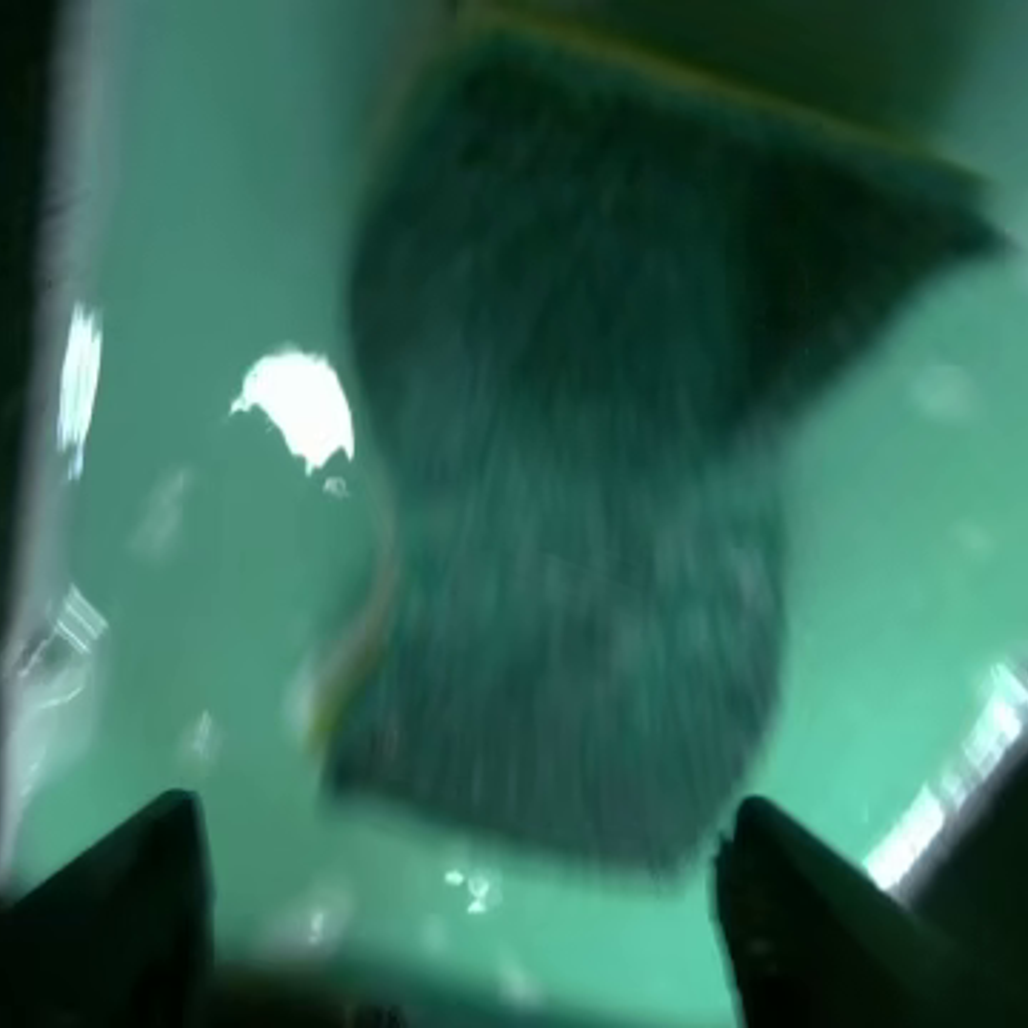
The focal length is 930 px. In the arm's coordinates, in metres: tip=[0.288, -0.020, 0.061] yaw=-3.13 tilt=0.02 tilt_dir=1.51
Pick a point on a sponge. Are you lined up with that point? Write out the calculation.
Sponge: at (575, 489)
Where the gripper would land: (457, 615)
Gap right in the image ≈ 0.016 m
Gap up in the image ≈ 0.020 m
Image right, in the arm's axes = (cos(yaw), sin(yaw)) = (cos(-3.13), sin(-3.13)) = (-1.000, -0.012)
Image up, in the arm's axes = (-sin(yaw), cos(yaw)) = (0.012, -1.000)
Move = gap right × image right + gap up × image up = 0.016 × (-1.000, -0.012) + 0.020 × (0.012, -1.000) = (-0.016, -0.020) m
New position = tip + move = (0.288, -0.020) + (-0.016, -0.020) = (0.272, -0.040) m
Length of the move = √((-0.016)² + (-0.020)²) = 0.026 m
Lined up (within 0.02 m)? 0.026 ≥ 0.02, so no
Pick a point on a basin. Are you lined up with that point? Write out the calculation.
Basin: at (975, 401)
Where the gripper would land: (457, 615)
Gap right in the image ≈ 0.077 m
Gap up in the image ≈ 0.026 m
Image right, in the arm's axes = (cos(yaw), sin(yaw)) = (cos(-3.13), sin(-3.13)) = (-1.000, -0.012)
Image up, in the arm's axes = (-sin(yaw), cos(yaw)) = (0.012, -1.000)
Move = gap right × image right + gap up × image up = 0.077 × (-1.000, -0.012) + 0.026 × (0.012, -1.000) = (-0.077, -0.027) m
New position = tip + move = (0.288, -0.020) + (-0.077, -0.027) = (0.211, -0.047) m
Length of the move = √((-0.077)² + (-0.027)²) = 0.082 m
Lined up (within 0.02 m)? 0.082 ≥ 0.02, so no
